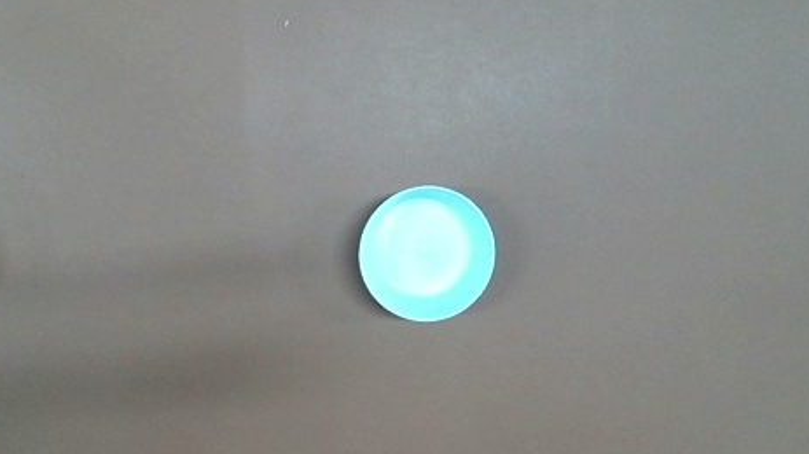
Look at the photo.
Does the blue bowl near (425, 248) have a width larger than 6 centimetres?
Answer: Yep
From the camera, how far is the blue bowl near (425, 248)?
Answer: Approximately 619 millimetres
